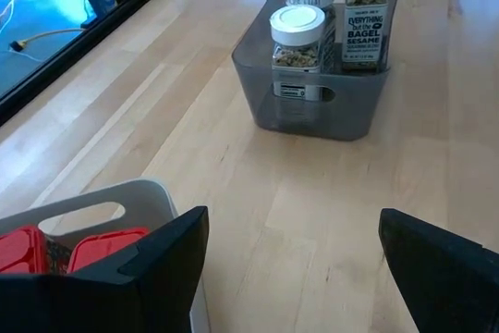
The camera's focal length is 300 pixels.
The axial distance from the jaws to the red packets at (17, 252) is 42 mm.
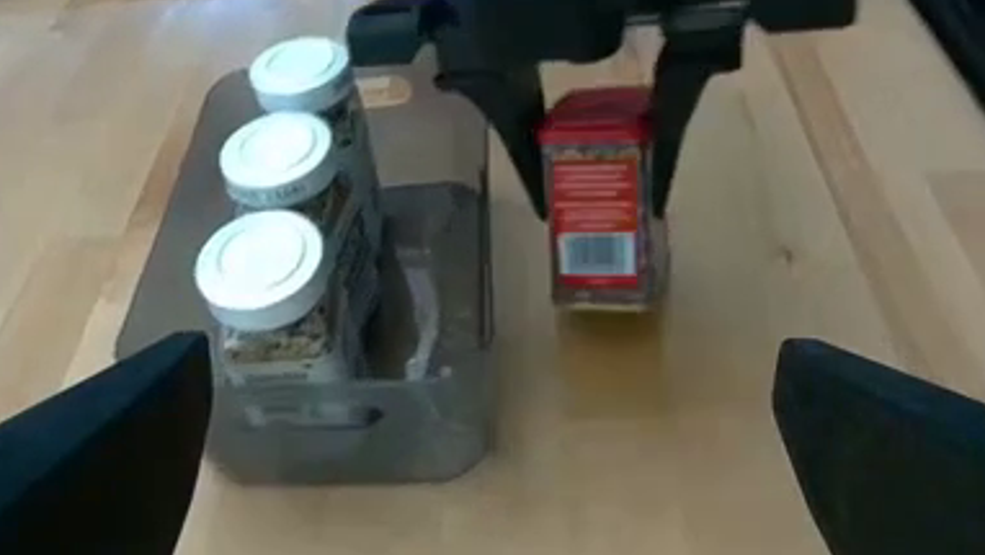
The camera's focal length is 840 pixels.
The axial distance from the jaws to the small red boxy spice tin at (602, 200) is 218 mm.
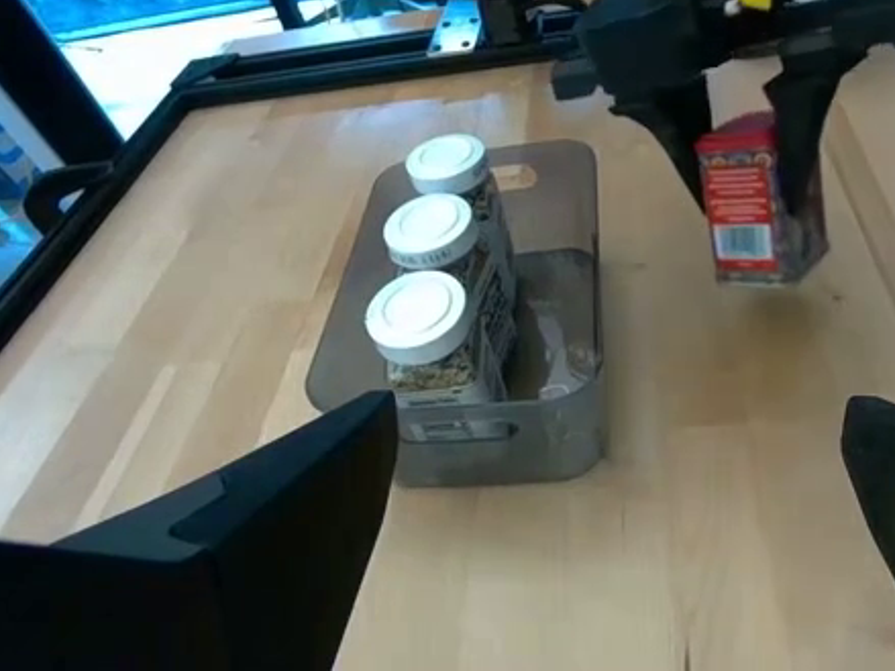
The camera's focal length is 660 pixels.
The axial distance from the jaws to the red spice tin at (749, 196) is 228 mm.
